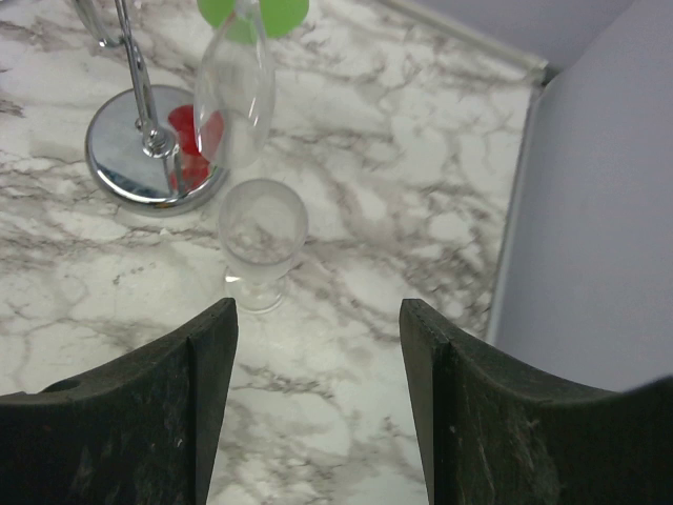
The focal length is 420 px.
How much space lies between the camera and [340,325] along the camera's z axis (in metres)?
0.449

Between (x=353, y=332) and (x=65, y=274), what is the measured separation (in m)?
0.296

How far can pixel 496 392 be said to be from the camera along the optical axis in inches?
2.60

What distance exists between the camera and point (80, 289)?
40.1 centimetres

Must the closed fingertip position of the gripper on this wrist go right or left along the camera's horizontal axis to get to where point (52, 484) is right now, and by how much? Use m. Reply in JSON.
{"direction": "left", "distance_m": 0.032}

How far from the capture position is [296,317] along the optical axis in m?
0.441

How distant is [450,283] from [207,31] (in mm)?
421

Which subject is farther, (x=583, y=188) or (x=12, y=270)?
(x=583, y=188)

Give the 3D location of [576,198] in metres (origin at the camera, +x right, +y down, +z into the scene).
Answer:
(0.279, -0.066, 0.481)

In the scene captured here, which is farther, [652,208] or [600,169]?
[600,169]

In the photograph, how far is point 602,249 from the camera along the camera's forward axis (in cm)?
41.4

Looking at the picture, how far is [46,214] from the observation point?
1.347 feet

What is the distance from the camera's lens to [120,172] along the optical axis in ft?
1.359

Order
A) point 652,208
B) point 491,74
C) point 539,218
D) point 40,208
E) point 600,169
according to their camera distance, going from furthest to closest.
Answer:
1. point 491,74
2. point 539,218
3. point 600,169
4. point 40,208
5. point 652,208

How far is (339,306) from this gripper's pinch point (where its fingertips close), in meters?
0.307

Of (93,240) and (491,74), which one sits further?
(491,74)

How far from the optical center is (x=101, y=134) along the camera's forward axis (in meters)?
0.420

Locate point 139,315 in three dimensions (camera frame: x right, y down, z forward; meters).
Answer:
(-0.197, 0.060, 0.408)

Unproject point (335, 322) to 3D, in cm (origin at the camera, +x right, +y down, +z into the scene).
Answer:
(-0.3, 7.3, 44.9)

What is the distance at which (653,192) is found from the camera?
1.240 ft

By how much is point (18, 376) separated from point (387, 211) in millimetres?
404

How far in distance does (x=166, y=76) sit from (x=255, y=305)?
0.283 m

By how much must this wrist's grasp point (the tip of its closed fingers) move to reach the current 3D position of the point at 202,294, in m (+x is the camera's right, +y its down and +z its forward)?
(-0.133, 0.022, 0.276)

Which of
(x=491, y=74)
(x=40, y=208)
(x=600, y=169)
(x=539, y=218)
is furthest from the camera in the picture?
(x=491, y=74)

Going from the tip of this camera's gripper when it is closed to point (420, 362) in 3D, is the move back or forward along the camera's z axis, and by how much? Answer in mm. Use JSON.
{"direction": "back", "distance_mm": 30}

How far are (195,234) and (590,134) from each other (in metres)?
0.478

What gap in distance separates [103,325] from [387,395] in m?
0.296
